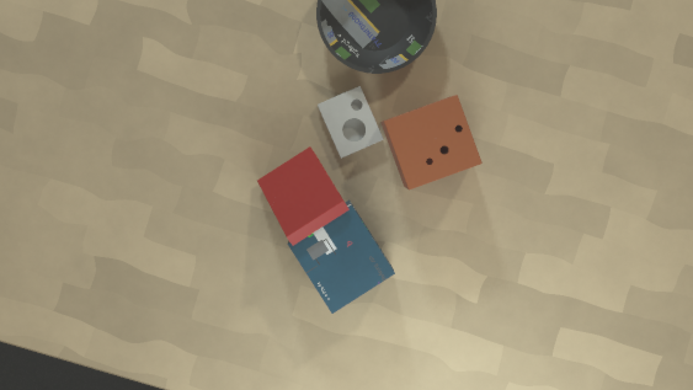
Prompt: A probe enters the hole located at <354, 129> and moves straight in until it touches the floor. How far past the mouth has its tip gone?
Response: 12 mm.

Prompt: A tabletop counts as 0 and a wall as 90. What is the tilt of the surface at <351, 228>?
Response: 0 degrees.

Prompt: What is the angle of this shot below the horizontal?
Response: 87 degrees.

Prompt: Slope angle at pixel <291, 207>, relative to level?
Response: 48 degrees.

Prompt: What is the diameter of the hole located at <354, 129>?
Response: 25 mm.

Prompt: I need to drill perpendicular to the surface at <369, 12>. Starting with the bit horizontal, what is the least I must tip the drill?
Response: 90 degrees.

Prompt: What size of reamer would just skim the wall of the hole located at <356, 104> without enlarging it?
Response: 12 mm.

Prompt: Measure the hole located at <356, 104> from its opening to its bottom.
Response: 7 mm.

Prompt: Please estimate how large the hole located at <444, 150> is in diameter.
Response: 9 mm.

